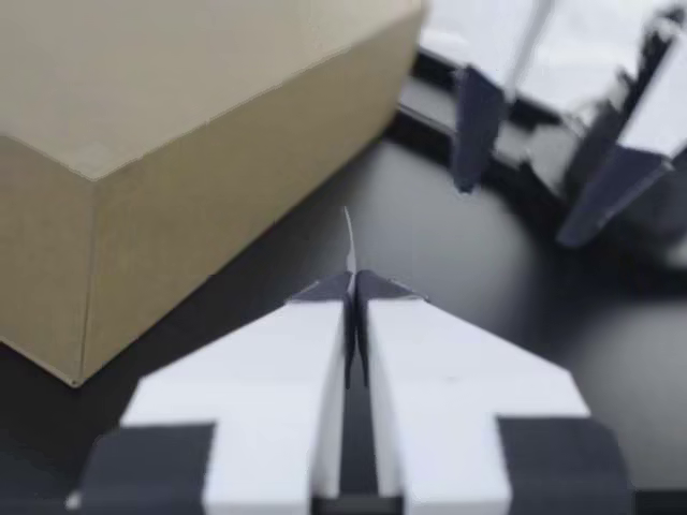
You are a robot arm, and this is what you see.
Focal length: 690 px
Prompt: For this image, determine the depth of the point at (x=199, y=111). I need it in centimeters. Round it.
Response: 32

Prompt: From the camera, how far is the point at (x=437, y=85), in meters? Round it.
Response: 0.75

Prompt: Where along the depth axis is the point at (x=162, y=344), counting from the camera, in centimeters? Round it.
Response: 36

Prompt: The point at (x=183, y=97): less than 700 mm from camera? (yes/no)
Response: Yes

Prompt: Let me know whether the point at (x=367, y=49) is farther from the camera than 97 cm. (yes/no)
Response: No

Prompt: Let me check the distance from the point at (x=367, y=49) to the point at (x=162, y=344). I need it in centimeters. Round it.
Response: 25

